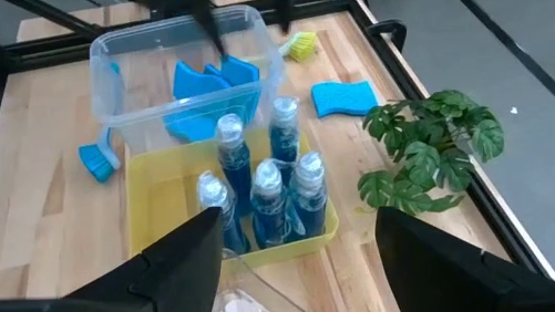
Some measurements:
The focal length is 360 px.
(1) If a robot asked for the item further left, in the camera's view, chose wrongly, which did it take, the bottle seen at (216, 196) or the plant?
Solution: the plant
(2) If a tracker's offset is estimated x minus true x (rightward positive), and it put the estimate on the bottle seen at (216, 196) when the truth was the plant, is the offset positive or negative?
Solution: negative
